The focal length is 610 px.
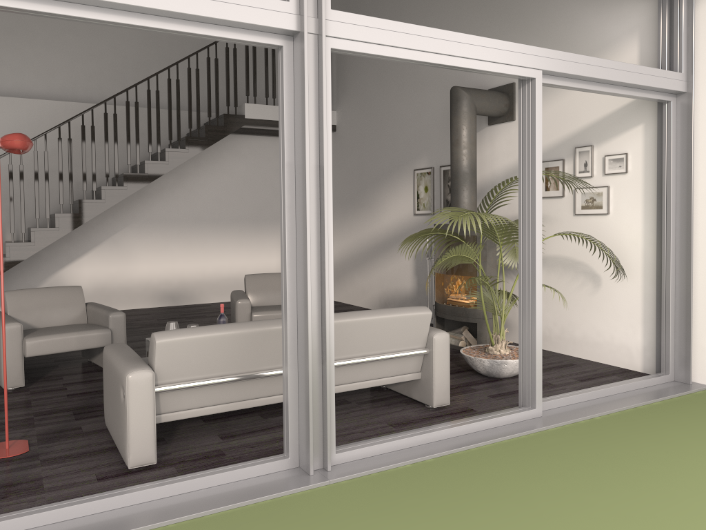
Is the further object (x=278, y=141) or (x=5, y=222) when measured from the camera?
(x=278, y=141)

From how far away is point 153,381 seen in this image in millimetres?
3173

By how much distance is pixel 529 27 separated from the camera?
606cm

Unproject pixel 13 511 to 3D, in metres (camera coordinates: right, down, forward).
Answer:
(-1.53, 1.21, 2.75)

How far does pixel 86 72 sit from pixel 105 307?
5.71 metres

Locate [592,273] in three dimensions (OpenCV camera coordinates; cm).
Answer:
(215, 29, 548)

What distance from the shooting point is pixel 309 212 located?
3005 mm

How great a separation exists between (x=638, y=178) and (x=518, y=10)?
87.9 inches

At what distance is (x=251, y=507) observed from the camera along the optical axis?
2.76 meters

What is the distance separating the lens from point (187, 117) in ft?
31.0

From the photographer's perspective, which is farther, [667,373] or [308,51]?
[667,373]

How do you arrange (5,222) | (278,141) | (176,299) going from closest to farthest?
(5,222)
(176,299)
(278,141)

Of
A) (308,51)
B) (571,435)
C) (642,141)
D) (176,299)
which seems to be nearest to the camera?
(308,51)

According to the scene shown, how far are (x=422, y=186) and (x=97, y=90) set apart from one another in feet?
18.4

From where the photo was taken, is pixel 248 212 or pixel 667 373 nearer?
pixel 667 373

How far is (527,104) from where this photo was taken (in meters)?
3.88

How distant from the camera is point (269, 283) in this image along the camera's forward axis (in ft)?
21.8

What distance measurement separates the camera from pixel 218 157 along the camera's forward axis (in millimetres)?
9704

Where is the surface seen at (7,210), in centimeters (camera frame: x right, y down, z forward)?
(-468, -42, 828)

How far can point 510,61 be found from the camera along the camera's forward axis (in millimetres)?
3695

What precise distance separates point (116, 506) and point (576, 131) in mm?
4754

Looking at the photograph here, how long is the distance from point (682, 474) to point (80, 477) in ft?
9.98

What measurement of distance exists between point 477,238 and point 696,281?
74.4 inches
